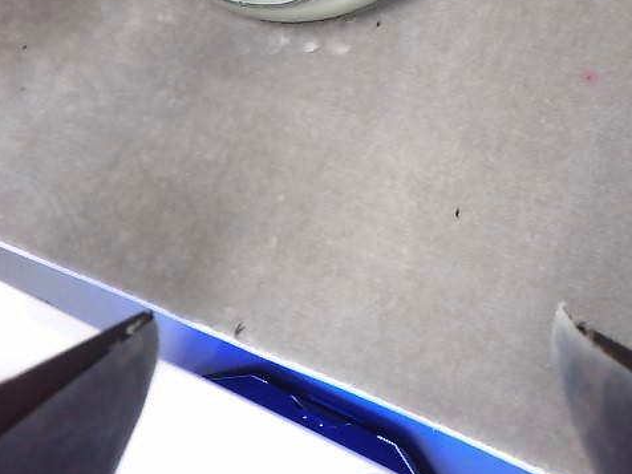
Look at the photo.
depth of the spot at pixel [479, 412]
(a) 17.6 centimetres (b) 34.4 centimetres
-> b
Say the depth of the spot at pixel [299, 159].
(a) 69.1 centimetres (b) 42.2 centimetres
-> b
Find the depth of the spot at pixel [90, 152].
(a) 14.6 centimetres (b) 46.2 centimetres (c) 26.0 centimetres
-> b
how far is the spot at pixel [495, 234] from the spot at pixel [479, 412] in real life
(a) 5.2 centimetres (b) 2.5 centimetres (c) 1.2 centimetres (d) 10.9 centimetres
-> d
Need depth of the spot at pixel [137, 171] from the camera.
(a) 44.8 centimetres (b) 69.2 centimetres (c) 165.4 centimetres (d) 107.0 centimetres
-> a
